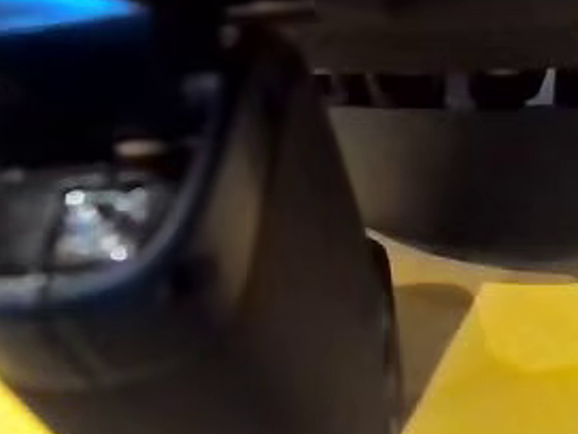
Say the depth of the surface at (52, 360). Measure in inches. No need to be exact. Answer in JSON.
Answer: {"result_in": 2}
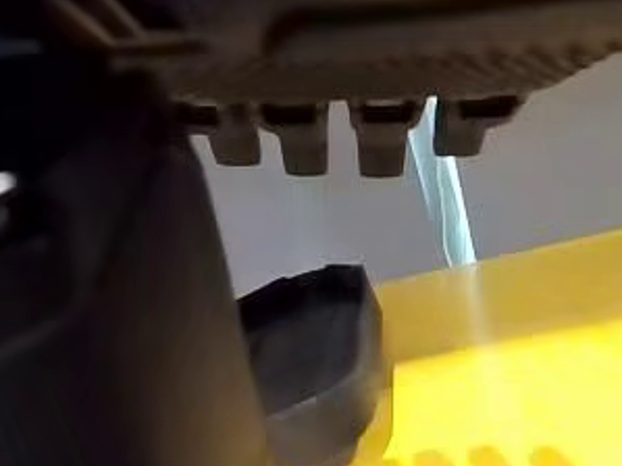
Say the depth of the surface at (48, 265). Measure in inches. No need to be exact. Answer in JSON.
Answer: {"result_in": 2}
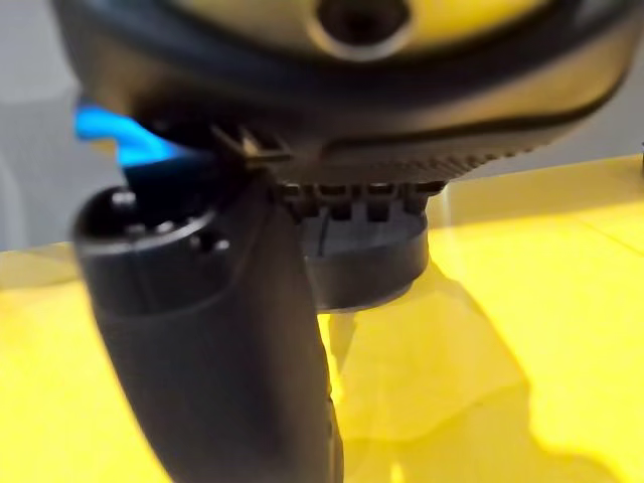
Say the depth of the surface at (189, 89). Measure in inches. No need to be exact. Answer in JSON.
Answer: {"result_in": 2}
